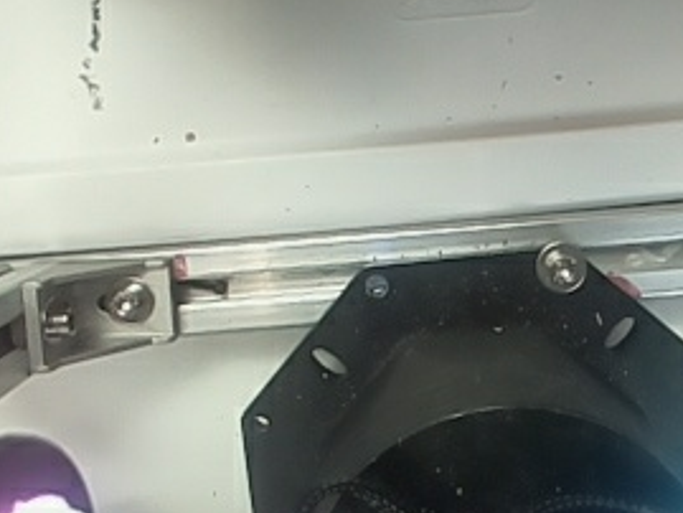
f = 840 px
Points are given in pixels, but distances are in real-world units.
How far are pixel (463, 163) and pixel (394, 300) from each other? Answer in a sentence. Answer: In the real scene, pixel (463, 163) and pixel (394, 300) are separated by 5.7 cm, point to point.
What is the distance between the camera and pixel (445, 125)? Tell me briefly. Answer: Pixel (445, 125) is at a depth of 29.5 cm.
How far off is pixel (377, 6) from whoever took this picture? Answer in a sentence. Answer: From where the picture was taken, pixel (377, 6) is about 29.1 cm away.
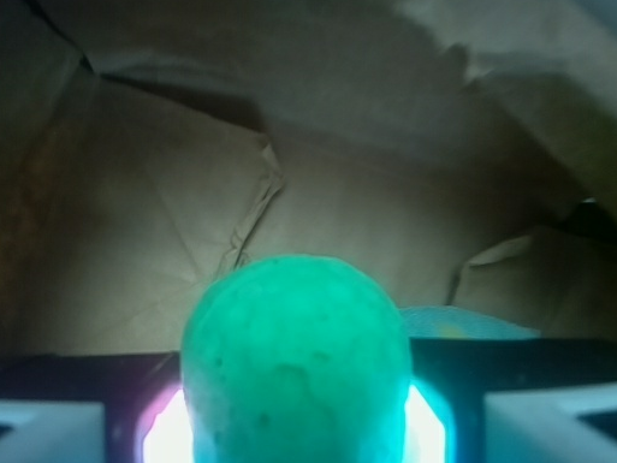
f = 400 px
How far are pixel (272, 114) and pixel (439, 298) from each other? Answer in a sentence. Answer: In the real scene, pixel (272, 114) and pixel (439, 298) are separated by 12.7 cm, point to point.
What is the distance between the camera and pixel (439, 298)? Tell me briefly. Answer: Pixel (439, 298) is at a depth of 20.8 cm.
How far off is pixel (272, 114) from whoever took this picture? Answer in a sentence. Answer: From where the picture was taken, pixel (272, 114) is about 20.2 cm away.
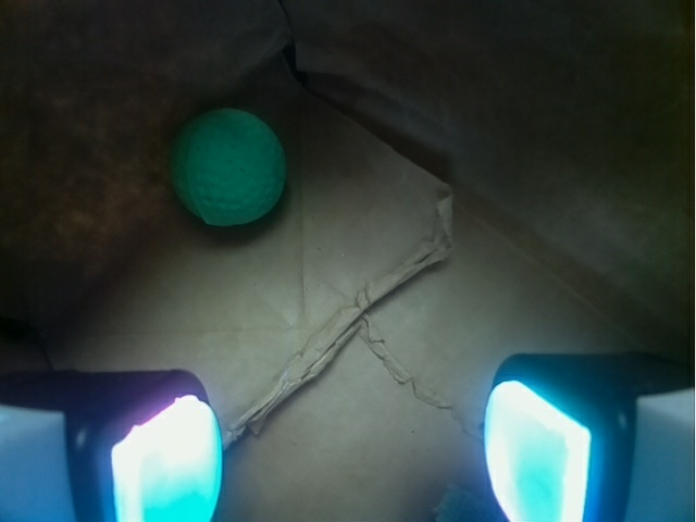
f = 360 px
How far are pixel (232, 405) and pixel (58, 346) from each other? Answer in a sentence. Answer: In the real scene, pixel (232, 405) and pixel (58, 346) are separated by 7.5 cm, point to point.
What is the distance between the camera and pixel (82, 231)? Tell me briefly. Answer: Pixel (82, 231) is at a depth of 14.4 cm.
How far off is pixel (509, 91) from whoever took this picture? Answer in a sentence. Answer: From where the picture was taken, pixel (509, 91) is about 11.8 cm away.
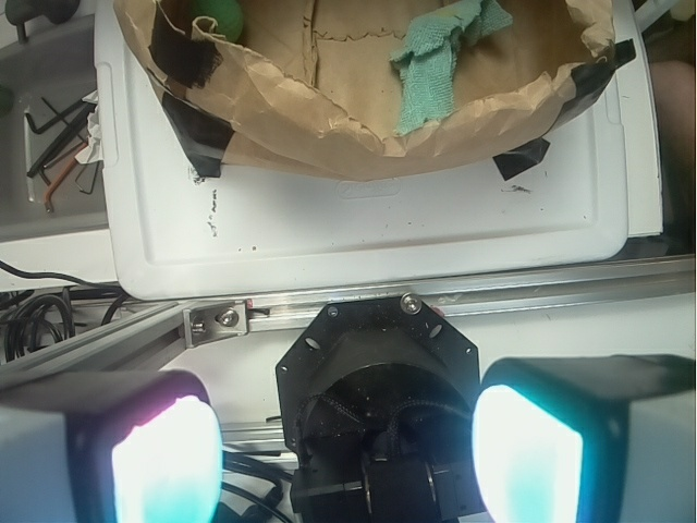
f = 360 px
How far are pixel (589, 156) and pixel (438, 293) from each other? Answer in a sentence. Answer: In the real scene, pixel (589, 156) and pixel (438, 293) are separated by 18.4 cm, point to point.
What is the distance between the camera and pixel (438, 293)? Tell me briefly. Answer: Pixel (438, 293) is at a depth of 30.4 cm.
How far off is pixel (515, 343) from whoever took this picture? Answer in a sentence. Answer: From where the picture was taken, pixel (515, 343) is about 30.8 cm away.
